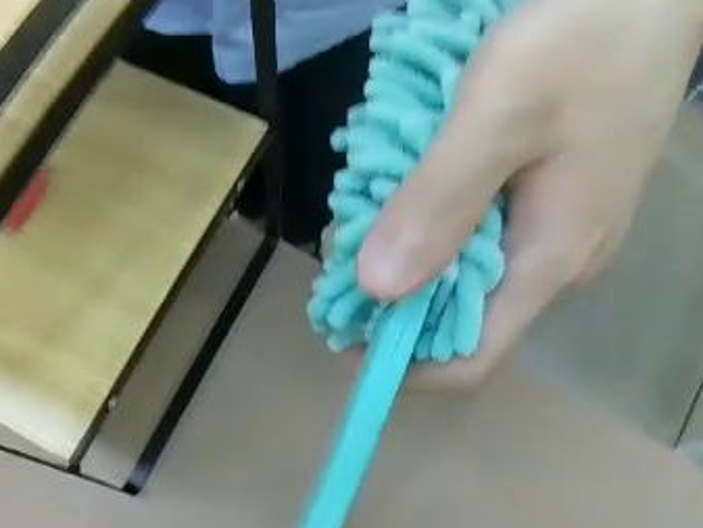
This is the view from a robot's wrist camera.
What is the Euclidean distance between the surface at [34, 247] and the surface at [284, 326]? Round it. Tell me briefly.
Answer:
approx 20 cm
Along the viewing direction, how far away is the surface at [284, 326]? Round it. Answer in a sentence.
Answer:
It's about 51 cm away.
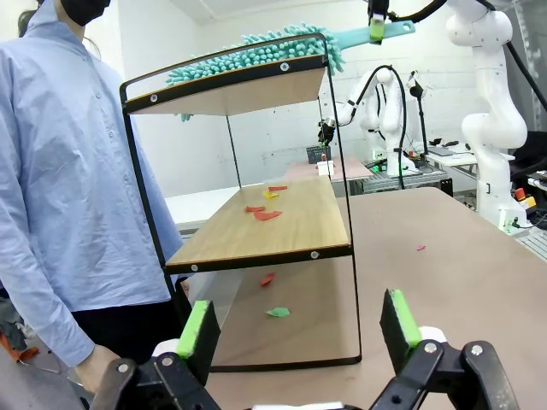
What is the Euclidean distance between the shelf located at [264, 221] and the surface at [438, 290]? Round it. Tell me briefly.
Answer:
approx 30 cm
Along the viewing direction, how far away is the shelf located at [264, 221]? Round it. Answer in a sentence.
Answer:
It's about 41 cm away.
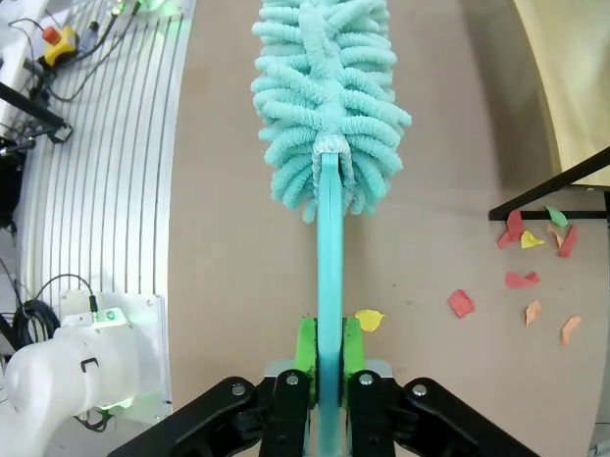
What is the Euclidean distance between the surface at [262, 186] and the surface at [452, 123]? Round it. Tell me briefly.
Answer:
approx 25 cm
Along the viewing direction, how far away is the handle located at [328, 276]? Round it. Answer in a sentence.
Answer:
It's about 13 cm away.
